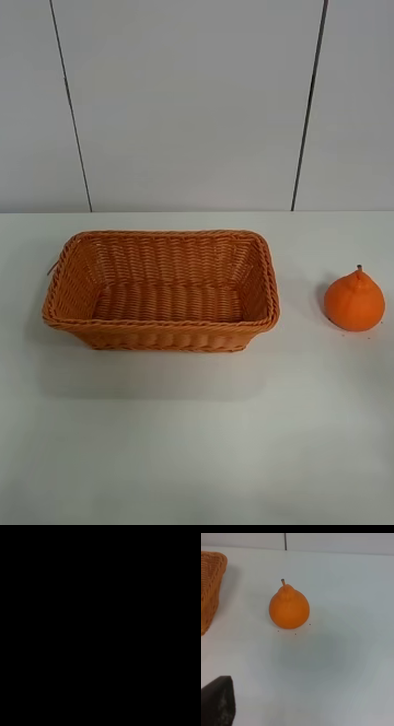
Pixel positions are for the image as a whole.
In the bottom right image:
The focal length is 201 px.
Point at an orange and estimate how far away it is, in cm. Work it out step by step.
Location: (289, 609)
Edges: (275, 623), (300, 592)
Size in pixels = sqrt((300 - 275)^2 + (623 - 592)^2) = 40 px
True size: about 9.0 cm
Distance from the camera = focal length * true size / size in pixels = 201 * 9.0 / 40 = 45.2 cm
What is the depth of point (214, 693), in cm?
9.2
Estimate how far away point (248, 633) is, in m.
0.46
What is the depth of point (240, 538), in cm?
68.1
